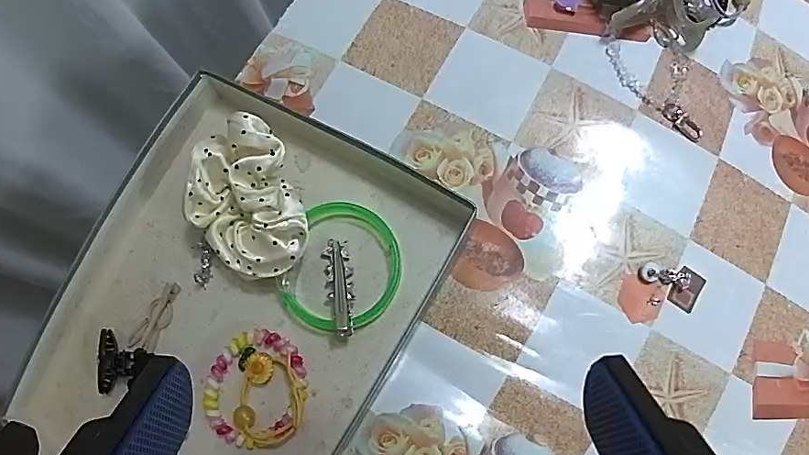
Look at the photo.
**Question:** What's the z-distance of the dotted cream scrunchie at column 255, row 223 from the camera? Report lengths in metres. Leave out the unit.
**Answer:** 0.326

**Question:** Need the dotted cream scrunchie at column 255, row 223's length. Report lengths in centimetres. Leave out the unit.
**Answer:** 9.1

